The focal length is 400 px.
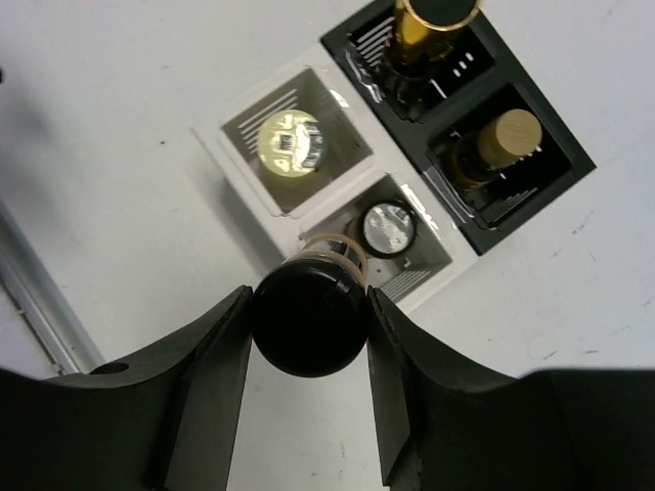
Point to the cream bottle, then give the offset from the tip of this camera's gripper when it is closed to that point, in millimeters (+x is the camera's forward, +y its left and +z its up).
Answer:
[292,143], offset (117, 17, 88)

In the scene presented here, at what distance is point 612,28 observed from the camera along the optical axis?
42.6 centimetres

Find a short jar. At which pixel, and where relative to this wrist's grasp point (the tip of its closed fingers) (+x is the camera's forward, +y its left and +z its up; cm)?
(309, 325), offset (-1.4, 0.0, -0.8)

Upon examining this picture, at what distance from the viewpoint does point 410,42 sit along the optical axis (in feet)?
0.765

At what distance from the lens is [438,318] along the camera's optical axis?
0.401 m

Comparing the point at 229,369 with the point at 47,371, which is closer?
the point at 229,369

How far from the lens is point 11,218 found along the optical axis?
388mm

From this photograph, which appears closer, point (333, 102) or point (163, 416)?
point (163, 416)

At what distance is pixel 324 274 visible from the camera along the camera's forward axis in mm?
133

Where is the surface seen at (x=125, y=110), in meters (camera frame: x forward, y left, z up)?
(0.393, 0.200, 0.139)

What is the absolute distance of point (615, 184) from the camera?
0.419 m

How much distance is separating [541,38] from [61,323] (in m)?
0.571

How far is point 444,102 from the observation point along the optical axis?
27.6 cm

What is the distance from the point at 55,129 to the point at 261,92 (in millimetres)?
252

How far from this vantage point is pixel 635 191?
0.420m

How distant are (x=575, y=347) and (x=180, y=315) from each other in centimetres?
40.0

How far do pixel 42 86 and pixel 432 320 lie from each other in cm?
45.0

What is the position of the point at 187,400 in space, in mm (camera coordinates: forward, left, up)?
(76, 27, -28)

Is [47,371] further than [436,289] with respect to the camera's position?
Yes
